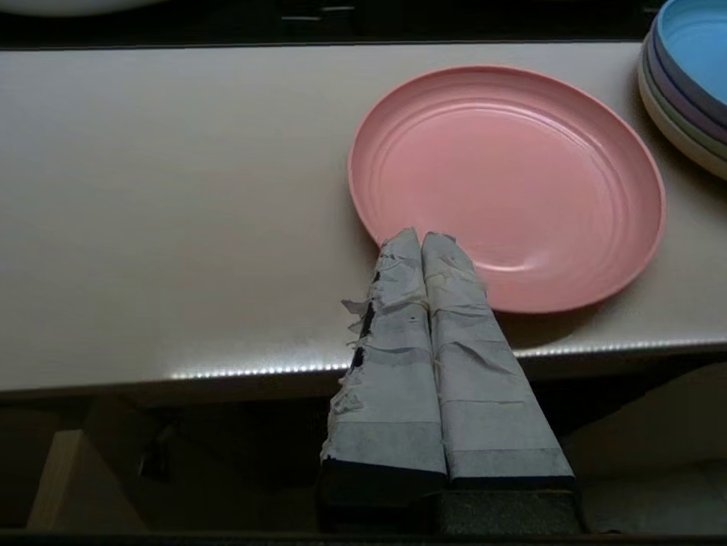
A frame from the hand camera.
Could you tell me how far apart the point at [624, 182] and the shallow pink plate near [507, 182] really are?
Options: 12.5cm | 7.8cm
7.8cm
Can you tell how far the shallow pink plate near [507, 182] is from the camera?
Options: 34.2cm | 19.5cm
34.2cm
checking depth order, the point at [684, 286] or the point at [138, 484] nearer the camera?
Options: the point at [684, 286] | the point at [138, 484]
the point at [684, 286]
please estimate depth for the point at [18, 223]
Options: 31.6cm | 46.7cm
31.6cm
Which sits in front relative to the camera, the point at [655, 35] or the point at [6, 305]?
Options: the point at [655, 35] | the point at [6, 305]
the point at [6, 305]
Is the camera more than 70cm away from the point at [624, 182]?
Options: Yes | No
No
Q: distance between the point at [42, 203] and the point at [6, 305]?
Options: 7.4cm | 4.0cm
7.4cm
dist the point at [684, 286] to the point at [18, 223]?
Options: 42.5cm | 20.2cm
42.5cm
